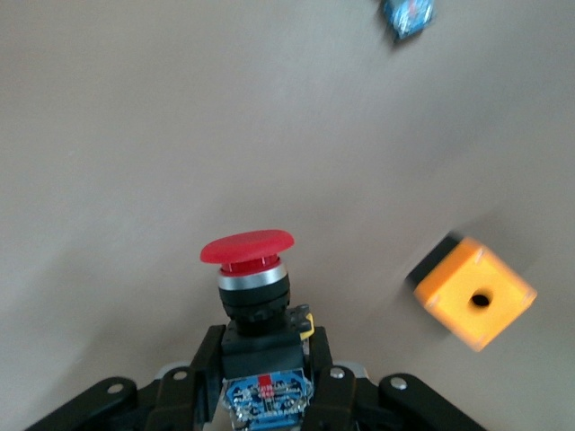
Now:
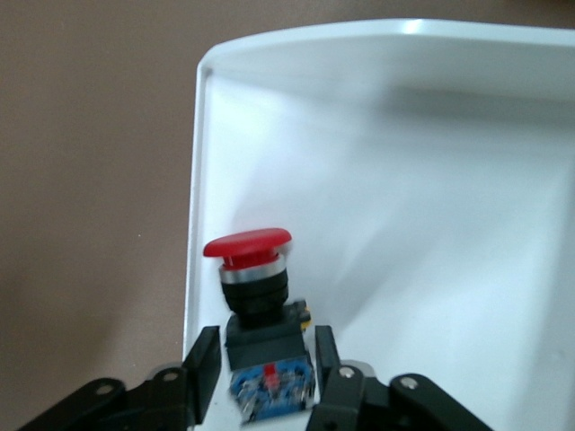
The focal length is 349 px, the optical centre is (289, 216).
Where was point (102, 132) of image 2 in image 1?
[72, 284]
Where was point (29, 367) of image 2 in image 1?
out of view
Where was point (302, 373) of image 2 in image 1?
moved
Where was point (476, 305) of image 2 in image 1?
out of view
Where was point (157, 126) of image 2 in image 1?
[116, 294]
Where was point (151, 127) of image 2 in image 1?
[110, 293]
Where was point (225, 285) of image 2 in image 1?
moved
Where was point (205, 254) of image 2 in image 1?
moved
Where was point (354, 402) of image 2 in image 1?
on the gripper
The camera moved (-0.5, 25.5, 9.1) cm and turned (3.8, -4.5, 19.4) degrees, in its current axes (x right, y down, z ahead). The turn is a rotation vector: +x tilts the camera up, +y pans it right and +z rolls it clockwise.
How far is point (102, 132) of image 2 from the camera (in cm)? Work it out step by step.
In image 1: (72, 284)
Lens distortion: small
Without the rotation = (72, 284) rotated by (-3.8, 4.5, -19.4) degrees = (141, 367)
Disparity in y = 367 − 132 = 235 px
Pixels from centre = 367 − 216 = 151 px
Depth = (focal length × move down − pixels from centre × move ahead) / disparity = (349 × 25.5 − 151 × 9.1) / 235 = (8899.5 − 1374.1) / 235 = 7525.4 / 235 = 32.0 cm
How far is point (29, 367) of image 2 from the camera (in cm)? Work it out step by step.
In image 1: out of view, so can't triangulate
Estimated depth ≈ 35.5 cm
